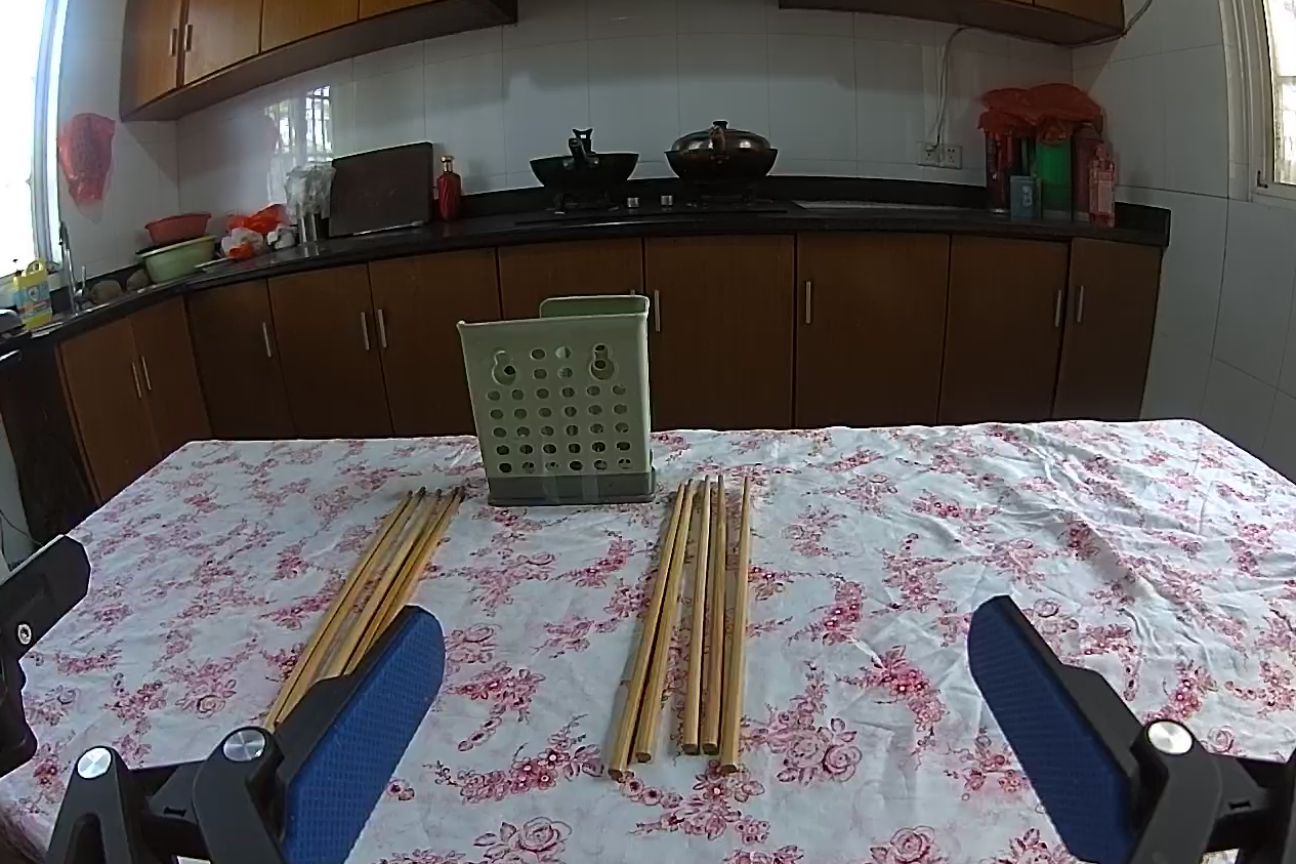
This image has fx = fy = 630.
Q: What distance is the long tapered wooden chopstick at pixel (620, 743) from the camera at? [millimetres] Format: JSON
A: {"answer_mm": 253}
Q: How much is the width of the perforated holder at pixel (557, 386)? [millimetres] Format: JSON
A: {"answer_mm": 129}
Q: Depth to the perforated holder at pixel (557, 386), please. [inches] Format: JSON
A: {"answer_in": 17.0}
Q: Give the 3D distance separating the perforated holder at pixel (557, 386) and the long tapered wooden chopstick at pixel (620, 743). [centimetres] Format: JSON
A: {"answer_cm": 25.3}
